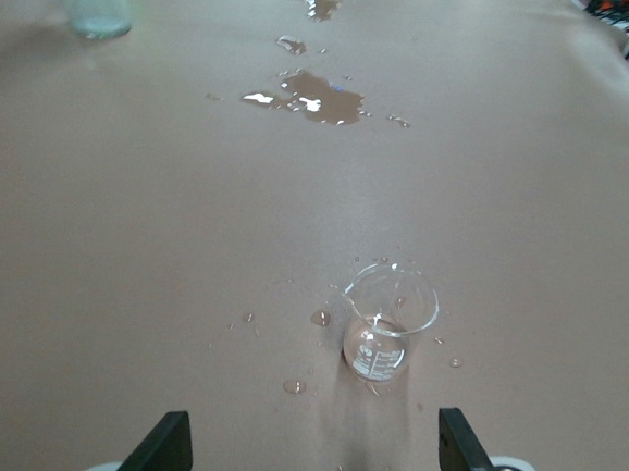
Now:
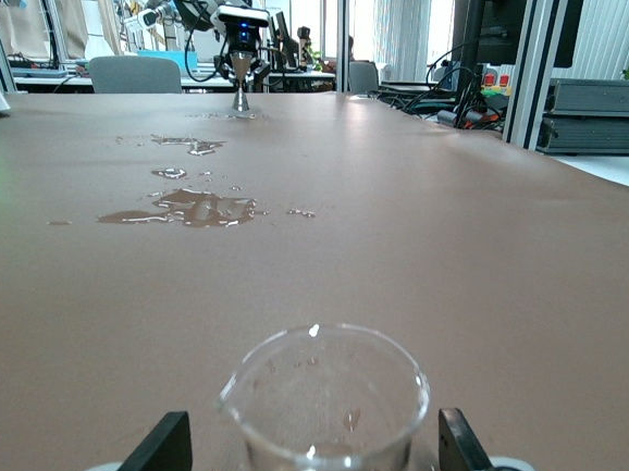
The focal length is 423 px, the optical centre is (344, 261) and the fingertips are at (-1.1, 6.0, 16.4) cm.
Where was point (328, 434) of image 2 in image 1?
[385, 308]
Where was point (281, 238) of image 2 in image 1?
[378, 147]
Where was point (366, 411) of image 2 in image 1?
[409, 299]
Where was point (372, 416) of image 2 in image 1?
[411, 305]
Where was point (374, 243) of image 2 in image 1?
[451, 167]
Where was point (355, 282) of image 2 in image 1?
[426, 203]
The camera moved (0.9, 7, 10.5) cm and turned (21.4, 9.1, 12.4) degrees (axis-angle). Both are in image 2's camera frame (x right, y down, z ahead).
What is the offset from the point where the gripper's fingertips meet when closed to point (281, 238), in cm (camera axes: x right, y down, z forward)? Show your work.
In image 1: (378, 147)
Lens distortion: small
Without the rotation = (378, 147) rotated by (-21.4, -9.1, -12.4) degrees = (303, 310)
Disparity in y = 310 - 238 = 72 px
Pixels from centre = 310 - 261 = 49 px
Depth = (focal length × move down - pixels from centre × move ahead) / disparity = (423 × 7 - 49 × 10.5) / 72 = (2961 - 514.5) / 72 = 2446.5 / 72 = 34.0 cm
Right of the camera = (x - centre x) × depth / focal length = (281 - 344) × 34.0 / 423 = -5.1 cm
Down from the camera = (y - centre y) × depth / focal length = (238 - 261) × 34.0 / 423 = -1.8 cm
Offset = (right, down, depth) - fingertips = (-5.1, -1.8, 34.0) - (-1.1, 6.0, 16.4) = (-4.0, -7.8, 17.6) cm
Is that point where the fingertips would close? no
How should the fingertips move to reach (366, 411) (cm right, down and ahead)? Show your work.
In image 1: (409, 299)
Lens distortion: small
Without the rotation = (409, 299) rotated by (-21.4, -9.1, -12.4) degrees = (370, 460)
Disparity in y = 460 - 411 = 49 px
Pixels from centre = 460 - 261 = 199 px
Depth = (focal length × move down - pixels from centre × move ahead) / disparity = (423 × 7 - 199 × 10.5) / 49 = (2961 - 2089.5) / 49 = 871.5 / 49 = 17.8 cm
Right of the camera = (x - centre x) × depth / focal length = (366 - 344) × 17.8 / 423 = 0.9 cm
Down from the camera = (y - centre y) × depth / focal length = (411 - 261) × 17.8 / 423 = 6.3 cm
Offset = (right, down, depth) - fingertips = (0.9, 6.3, 17.8) - (-1.1, 6.0, 16.4) = (2.0, 0.3, 1.4) cm
Is that point where the fingertips would close? maybe
